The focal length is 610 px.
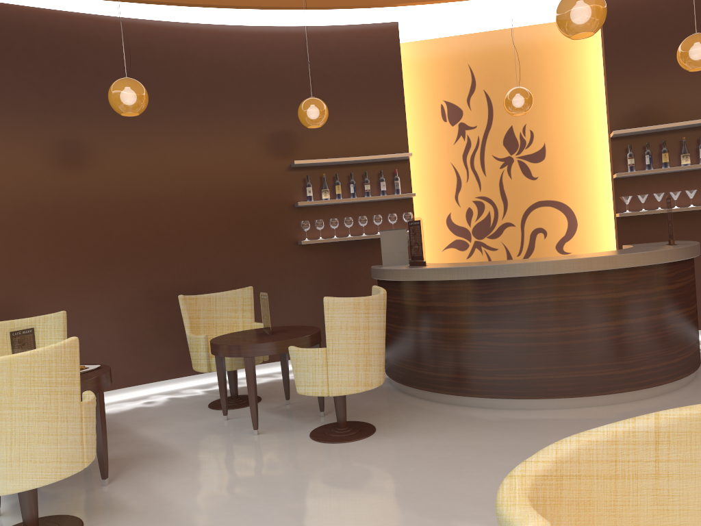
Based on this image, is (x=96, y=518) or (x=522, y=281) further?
(x=522, y=281)

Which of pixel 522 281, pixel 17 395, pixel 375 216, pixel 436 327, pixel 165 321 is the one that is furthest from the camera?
pixel 375 216

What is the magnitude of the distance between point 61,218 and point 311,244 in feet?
8.34

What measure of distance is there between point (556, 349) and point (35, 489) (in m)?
3.41

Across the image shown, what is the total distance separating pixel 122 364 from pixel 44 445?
132 inches

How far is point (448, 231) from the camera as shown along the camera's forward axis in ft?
25.2

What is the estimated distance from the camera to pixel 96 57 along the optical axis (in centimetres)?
596

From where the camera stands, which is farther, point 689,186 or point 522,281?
point 689,186

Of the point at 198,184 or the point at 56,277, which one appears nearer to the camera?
the point at 56,277

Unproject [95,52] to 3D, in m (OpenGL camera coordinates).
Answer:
(-2.50, 2.07, -5.96)

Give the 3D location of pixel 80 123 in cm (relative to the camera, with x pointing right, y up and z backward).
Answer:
(-262, 135, -588)

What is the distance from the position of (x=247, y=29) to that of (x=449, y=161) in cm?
288

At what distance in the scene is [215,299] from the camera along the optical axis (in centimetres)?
576

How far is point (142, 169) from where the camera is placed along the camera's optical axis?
6.17 metres

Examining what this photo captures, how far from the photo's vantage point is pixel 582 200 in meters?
7.42

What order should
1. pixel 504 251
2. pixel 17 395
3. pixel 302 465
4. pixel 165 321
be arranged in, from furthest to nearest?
pixel 504 251
pixel 165 321
pixel 302 465
pixel 17 395

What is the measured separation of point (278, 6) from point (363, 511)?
5.16m

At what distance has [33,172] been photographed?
18.5 feet

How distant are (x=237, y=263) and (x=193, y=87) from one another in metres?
1.91

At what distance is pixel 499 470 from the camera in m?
3.43

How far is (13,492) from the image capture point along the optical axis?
2.76 meters

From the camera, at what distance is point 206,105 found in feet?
21.2

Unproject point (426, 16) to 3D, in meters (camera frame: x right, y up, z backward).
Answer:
(0.88, 2.85, -7.04)
